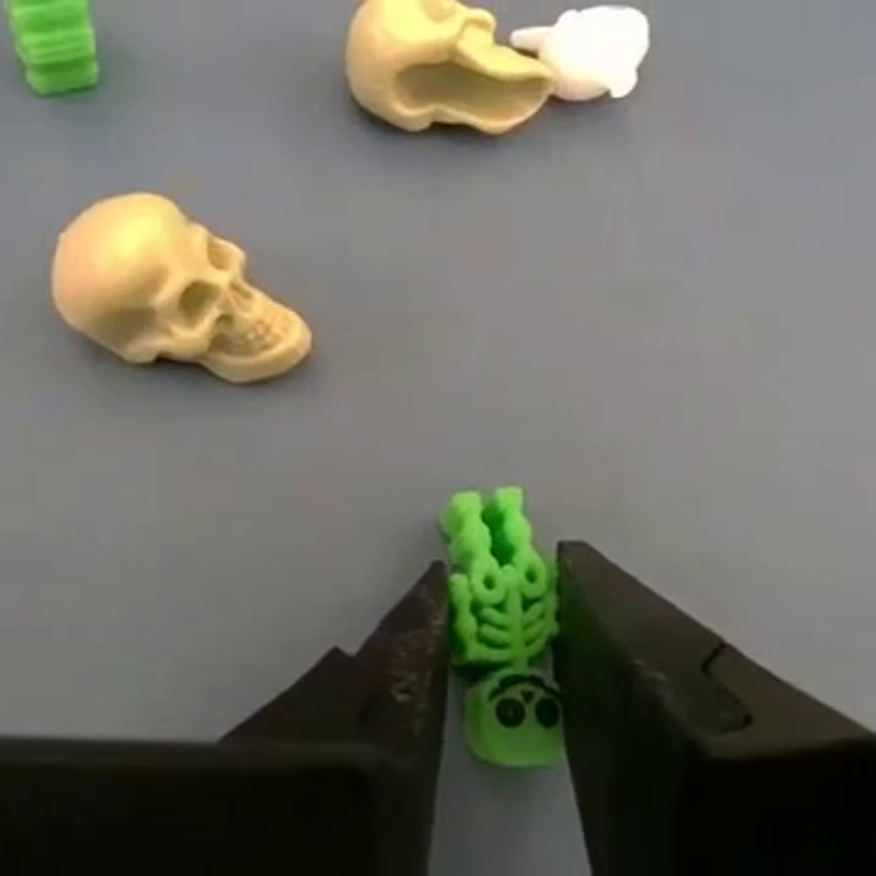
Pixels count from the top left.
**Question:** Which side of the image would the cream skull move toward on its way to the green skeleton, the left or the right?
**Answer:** right

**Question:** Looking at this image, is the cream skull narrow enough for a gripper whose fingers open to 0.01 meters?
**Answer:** no

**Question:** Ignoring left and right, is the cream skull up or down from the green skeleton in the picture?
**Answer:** up

